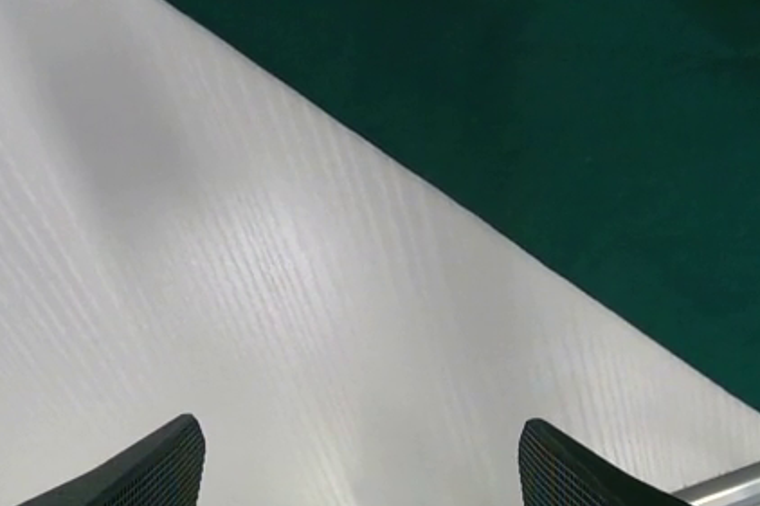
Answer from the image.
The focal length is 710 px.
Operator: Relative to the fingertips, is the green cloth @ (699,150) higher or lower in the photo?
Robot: The green cloth @ (699,150) is higher in the photo.
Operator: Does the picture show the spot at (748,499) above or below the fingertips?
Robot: The spot at (748,499) appears below the fingertips in the picture.
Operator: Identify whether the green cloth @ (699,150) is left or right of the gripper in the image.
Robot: Right, that's it.
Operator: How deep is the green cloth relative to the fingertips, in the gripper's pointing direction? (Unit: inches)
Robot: Approximately 4.6 in.
